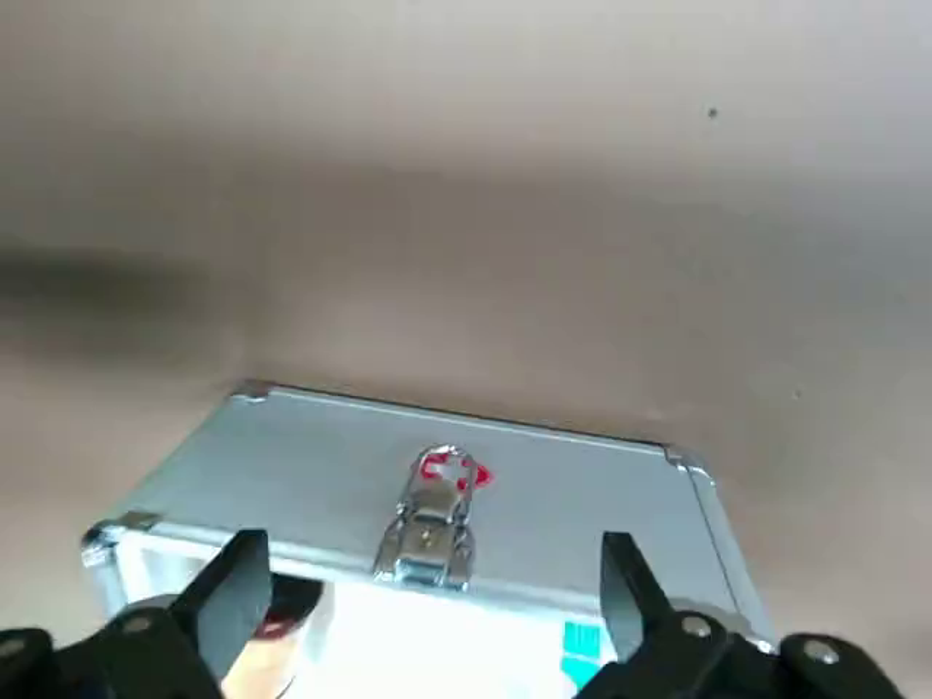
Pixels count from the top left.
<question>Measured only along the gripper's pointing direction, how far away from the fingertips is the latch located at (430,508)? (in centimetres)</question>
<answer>The latch located at (430,508) lies ahead of the gripper tips, along the gripper axis, by 5.6 centimetres.</answer>
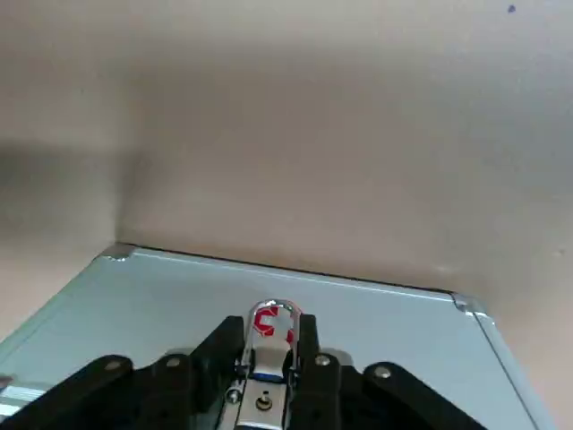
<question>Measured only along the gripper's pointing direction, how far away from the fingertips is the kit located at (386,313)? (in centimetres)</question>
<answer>The kit located at (386,313) lies ahead of the gripper tips, along the gripper axis, by 3.8 centimetres.</answer>
